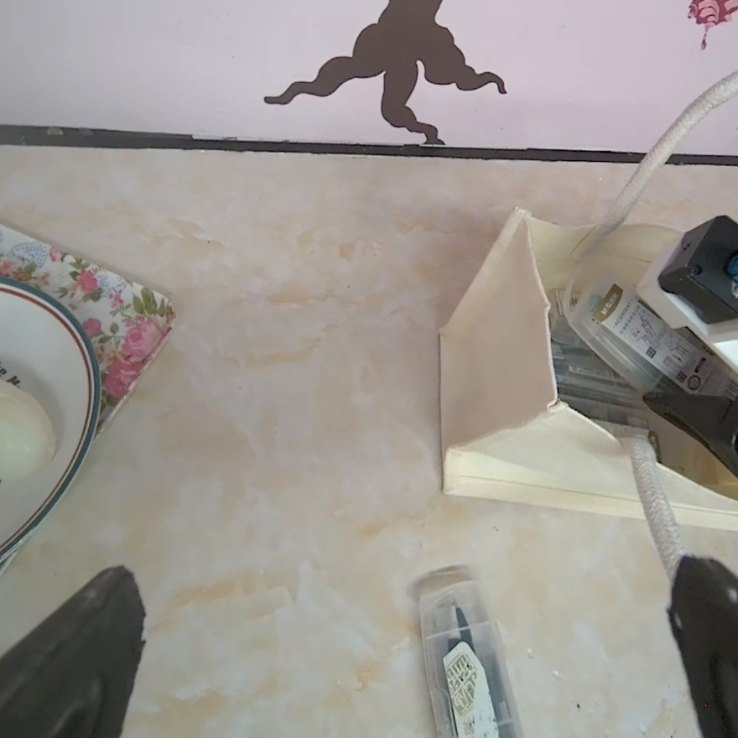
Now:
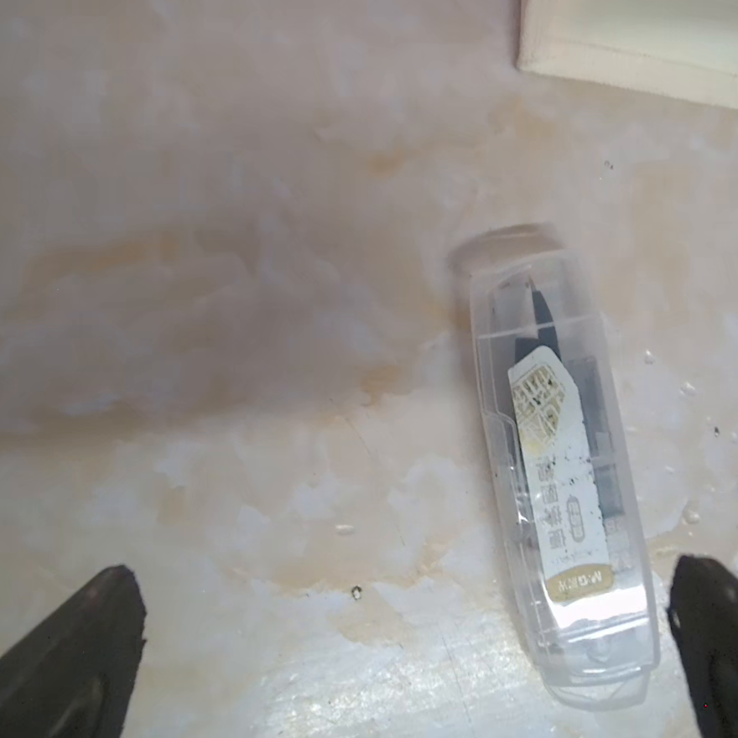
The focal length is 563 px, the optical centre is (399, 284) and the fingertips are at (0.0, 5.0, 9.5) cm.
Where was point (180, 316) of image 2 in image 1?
[251, 629]
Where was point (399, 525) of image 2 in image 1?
out of view
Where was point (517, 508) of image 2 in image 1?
out of view
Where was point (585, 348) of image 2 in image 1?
[490, 647]
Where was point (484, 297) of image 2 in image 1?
[428, 613]
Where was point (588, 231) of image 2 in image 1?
[487, 569]
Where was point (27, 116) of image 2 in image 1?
[178, 508]
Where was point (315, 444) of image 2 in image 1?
[327, 719]
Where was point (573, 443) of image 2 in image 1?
[484, 707]
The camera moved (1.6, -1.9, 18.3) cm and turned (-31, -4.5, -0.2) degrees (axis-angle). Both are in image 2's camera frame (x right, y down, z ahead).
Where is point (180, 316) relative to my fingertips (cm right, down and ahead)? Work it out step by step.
In image 1: (251, 629)
Lens distortion: small
Corrected for the turn = (251, 629) rotated by (31, 4.5, 0.2) degrees = (316, 286)
Parallax in x = 316 - 180 = 136 px
Pixels from centre = 316 - 399 = -83 px
Depth = (focal length * move right - pixels from centre * move ahead) / parallax = (563 * 1.6 - (-83) * 18.3) / 136 = (900.8 - (-1518.9)) / 136 = 2419.7 / 136 = 17.8 cm
Right of the camera = (x - centre x) * depth / focal length = (180 - 399) * 17.8 / 563 = -6.9 cm
Down from the camera = (y - centre y) * depth / focal length = (316 - 284) * 17.8 / 563 = 1.0 cm
From the fingertips = (right, down, depth) - fingertips = (-6.9, 1.0, 17.8) - (0.0, 5.0, 9.5) = (-6.9, -4.0, 8.3) cm
Between the fingers? no
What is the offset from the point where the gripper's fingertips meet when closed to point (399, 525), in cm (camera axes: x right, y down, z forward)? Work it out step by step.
In image 1: out of view, so can't triangulate
Depth by eye ~ 18.6 cm
Right of the camera ~ 0.0 cm
Down from the camera ~ 7.5 cm
From the fingertips = (right, down, depth) - fingertips = (0.0, 7.5, 18.6) - (0.0, 5.0, 9.5) = (0.0, 2.5, 9.1) cm
Between the fingers? no
